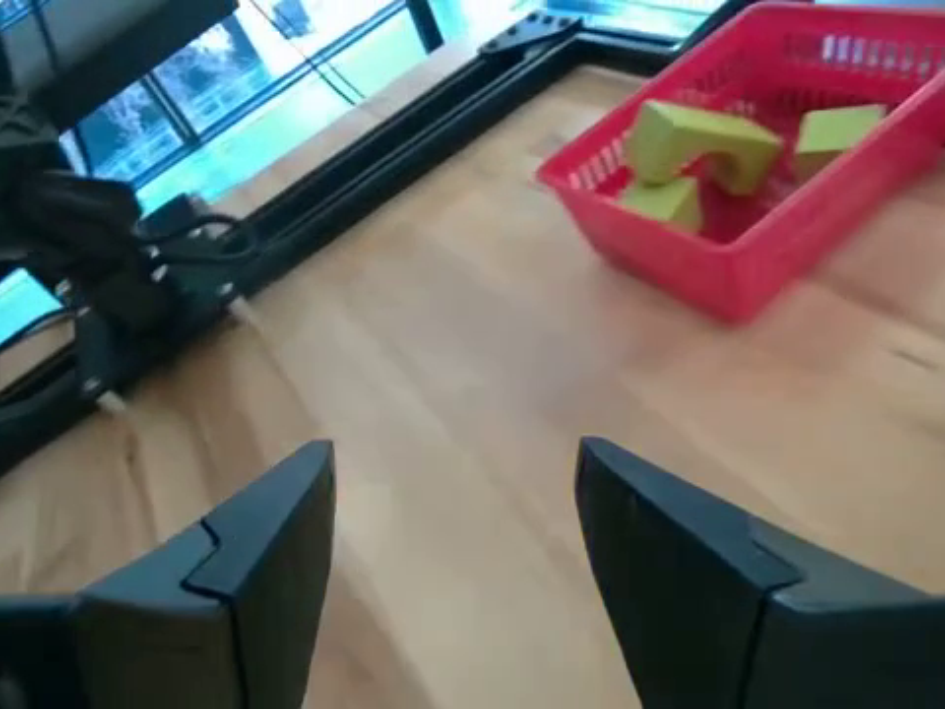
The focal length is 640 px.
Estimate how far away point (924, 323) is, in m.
0.235
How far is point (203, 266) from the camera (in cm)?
43.1
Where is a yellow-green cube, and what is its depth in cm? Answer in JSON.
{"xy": [833, 128], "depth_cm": 27.3}
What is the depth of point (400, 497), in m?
0.282
